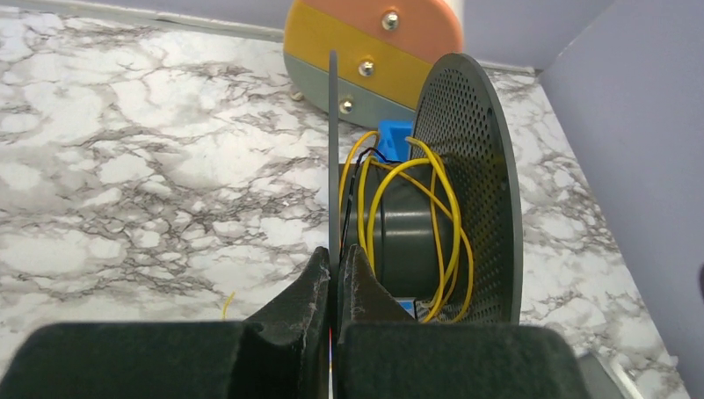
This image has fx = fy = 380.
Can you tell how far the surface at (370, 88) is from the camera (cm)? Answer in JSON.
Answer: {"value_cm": 54.1}
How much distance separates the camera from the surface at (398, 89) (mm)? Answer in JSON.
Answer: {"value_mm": 531}
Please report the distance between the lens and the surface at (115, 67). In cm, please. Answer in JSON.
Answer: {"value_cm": 53.4}
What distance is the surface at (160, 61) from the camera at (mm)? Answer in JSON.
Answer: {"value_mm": 563}
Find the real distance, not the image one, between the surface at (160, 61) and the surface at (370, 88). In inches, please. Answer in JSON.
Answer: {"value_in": 12.2}
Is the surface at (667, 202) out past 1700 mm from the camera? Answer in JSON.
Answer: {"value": false}
